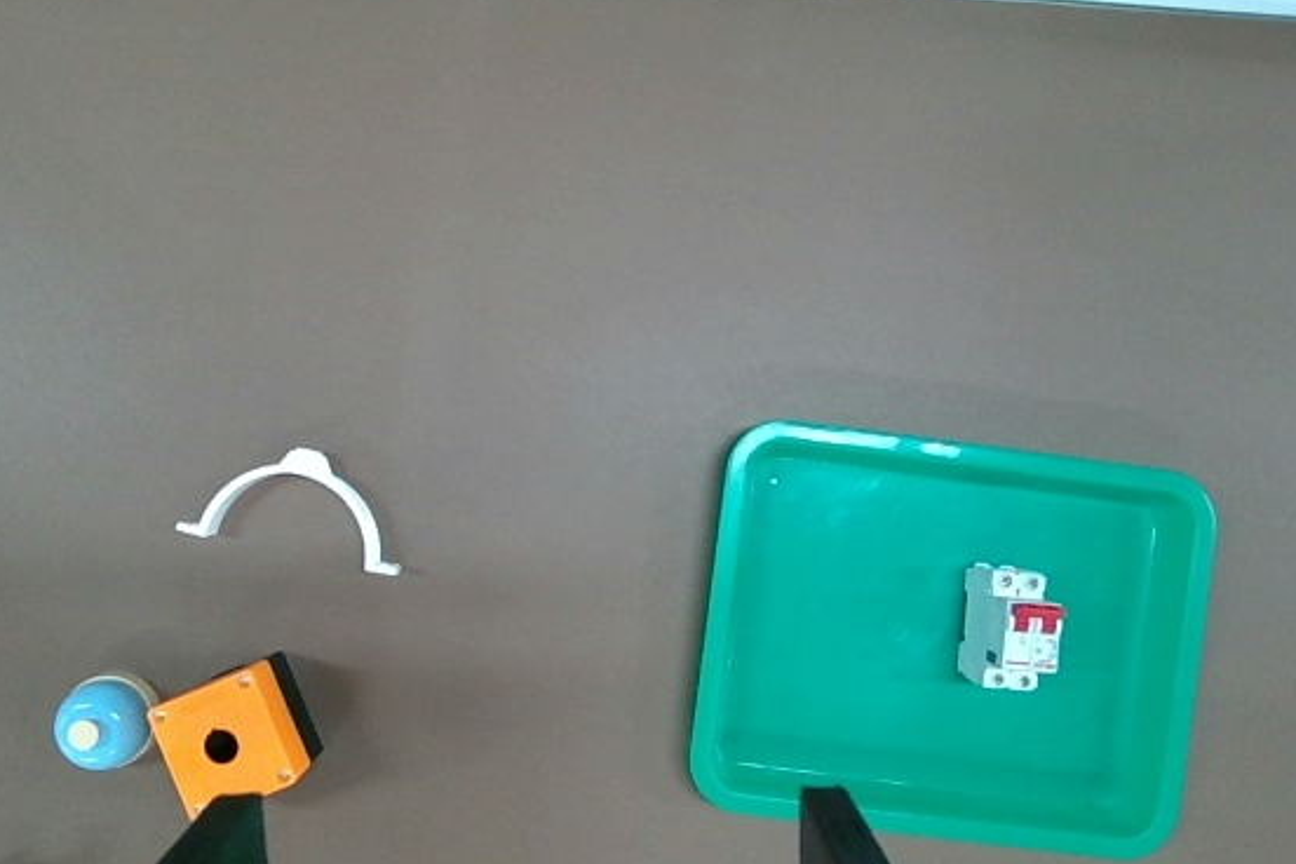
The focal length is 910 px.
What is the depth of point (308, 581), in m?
0.626
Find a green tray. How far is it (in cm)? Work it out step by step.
Position in the image: (851, 531)
Edges: (710, 610), (1195, 671)
Apparent size = √((1195 - 710)² + (671 - 610)²) = 489 px
Real size ≈ 32.8 cm
Depth = focal length × real size / apparent size = 910 × 32.8 / 489 = 61.0 cm
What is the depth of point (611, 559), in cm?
62.8
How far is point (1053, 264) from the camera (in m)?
0.628
